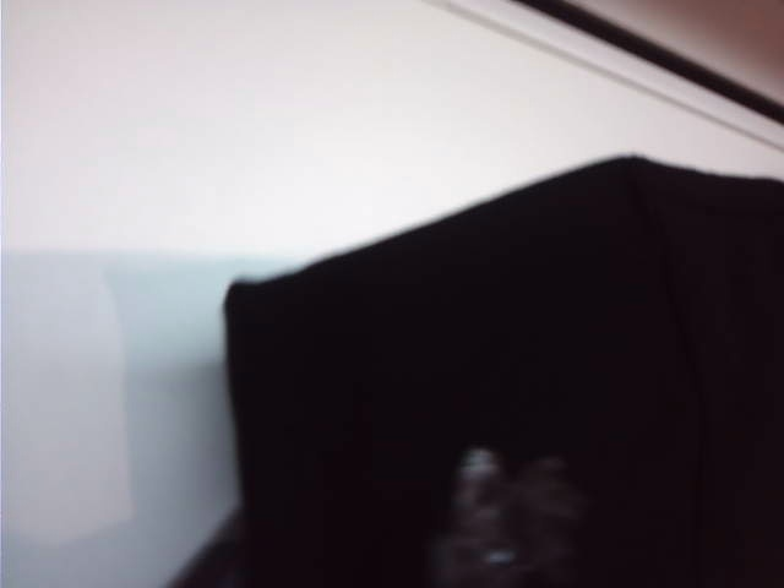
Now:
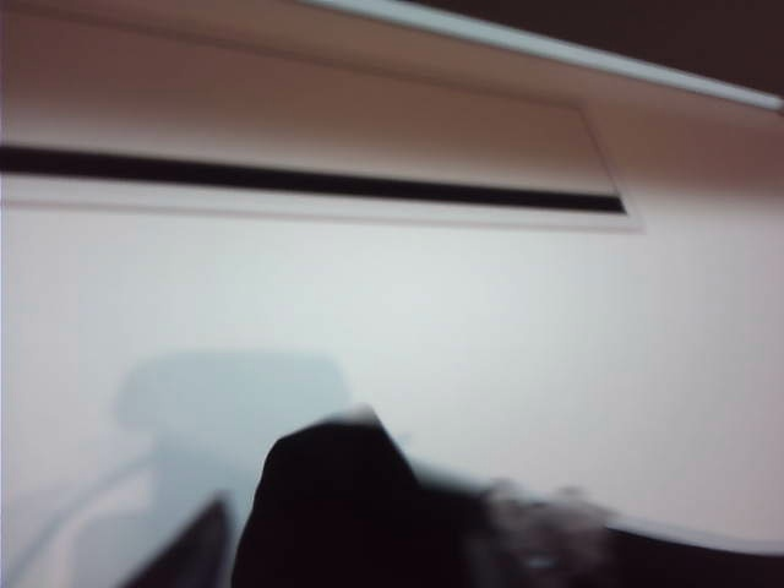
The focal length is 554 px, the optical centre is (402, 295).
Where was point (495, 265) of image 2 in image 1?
out of view
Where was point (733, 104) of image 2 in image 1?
out of view
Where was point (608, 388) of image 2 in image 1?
out of view
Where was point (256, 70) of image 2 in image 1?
out of view
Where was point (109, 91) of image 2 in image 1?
out of view
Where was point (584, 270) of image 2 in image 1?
out of view
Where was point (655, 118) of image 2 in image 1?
out of view
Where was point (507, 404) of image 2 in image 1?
out of view
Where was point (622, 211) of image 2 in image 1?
out of view
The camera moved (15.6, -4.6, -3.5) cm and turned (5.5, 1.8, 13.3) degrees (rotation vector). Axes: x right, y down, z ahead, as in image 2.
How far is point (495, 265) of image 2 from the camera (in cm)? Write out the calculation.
Same point in image 1: out of view, so can't triangulate
Depth by eye ≈ 31.8 cm
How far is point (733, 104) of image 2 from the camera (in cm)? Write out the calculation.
Same point in image 1: out of view, so can't triangulate
Depth by eye ≈ 55.3 cm
